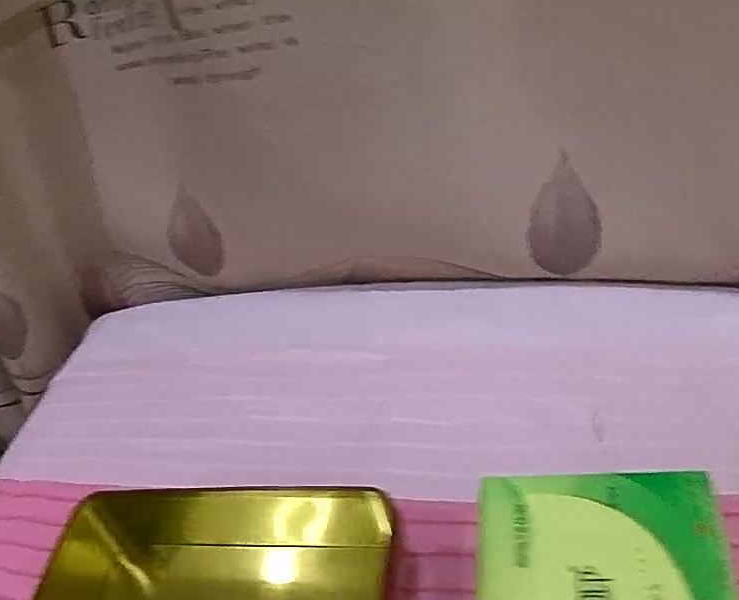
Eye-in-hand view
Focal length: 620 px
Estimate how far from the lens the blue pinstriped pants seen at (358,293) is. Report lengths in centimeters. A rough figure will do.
I can't tell, because I don't see any blue pinstriped pants.
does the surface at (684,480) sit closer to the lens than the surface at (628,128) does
Yes.
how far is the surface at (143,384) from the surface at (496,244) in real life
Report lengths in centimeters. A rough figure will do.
29 cm or so.
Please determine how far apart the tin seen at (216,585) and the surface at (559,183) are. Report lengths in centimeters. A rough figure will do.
Around 34 cm.
